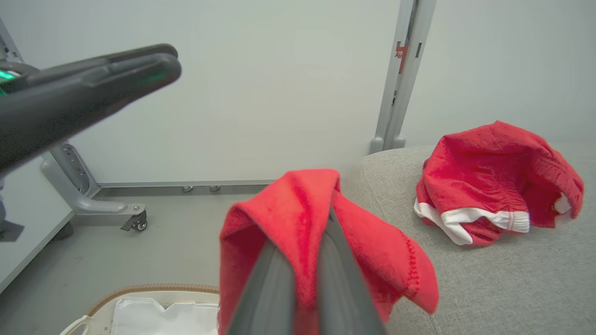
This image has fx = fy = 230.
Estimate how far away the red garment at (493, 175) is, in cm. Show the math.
Physical span ≈ 11.6 cm
Edge pixels: (480, 126), (508, 232)
Span in pixels = √((508 - 480)² + (232 - 126)²) = 110 px
Depth = focal length × physical span / span in pixels = 230 × 11.6 / 110 = 24.3 cm
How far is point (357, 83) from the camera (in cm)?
60.9
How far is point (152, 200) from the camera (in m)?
0.807
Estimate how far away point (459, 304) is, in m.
0.205
